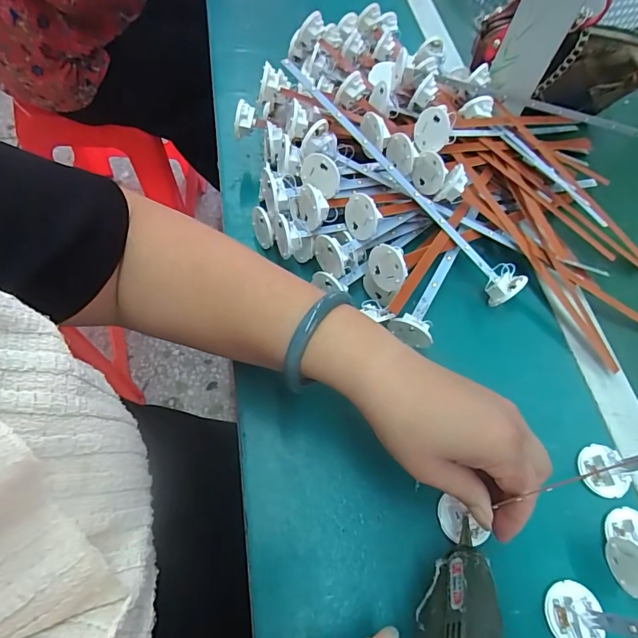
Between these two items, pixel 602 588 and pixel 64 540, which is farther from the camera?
pixel 602 588

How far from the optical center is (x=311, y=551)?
0.990ft

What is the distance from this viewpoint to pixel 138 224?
0.284 meters

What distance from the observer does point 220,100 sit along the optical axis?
516 mm

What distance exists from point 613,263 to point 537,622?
345mm

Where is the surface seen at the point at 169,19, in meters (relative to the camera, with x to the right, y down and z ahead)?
(-0.285, -0.571, 0.826)

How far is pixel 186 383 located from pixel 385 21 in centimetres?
89.7

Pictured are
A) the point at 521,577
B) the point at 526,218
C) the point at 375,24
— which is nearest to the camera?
the point at 521,577

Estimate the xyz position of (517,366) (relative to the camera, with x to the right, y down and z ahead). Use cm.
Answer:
(17.2, 4.2, 37.6)

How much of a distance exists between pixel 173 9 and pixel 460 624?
39.83 inches

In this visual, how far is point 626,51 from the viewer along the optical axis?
45.0 centimetres

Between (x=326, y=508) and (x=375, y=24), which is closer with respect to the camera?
(x=326, y=508)

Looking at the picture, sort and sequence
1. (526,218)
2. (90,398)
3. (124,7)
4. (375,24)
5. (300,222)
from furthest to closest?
1. (124,7)
2. (375,24)
3. (526,218)
4. (300,222)
5. (90,398)

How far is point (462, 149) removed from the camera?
1.404ft

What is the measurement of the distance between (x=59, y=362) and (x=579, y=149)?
0.588m

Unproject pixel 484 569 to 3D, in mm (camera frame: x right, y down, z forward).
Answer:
(95, 144, 249)

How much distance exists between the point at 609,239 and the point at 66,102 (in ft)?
2.922

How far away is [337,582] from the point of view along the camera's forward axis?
11.56 inches

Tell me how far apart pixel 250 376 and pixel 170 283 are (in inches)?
4.45

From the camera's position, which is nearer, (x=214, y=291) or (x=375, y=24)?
(x=214, y=291)

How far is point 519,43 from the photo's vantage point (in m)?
0.422

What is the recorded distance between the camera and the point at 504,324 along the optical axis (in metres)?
0.396

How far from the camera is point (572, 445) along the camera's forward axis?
34.7 cm
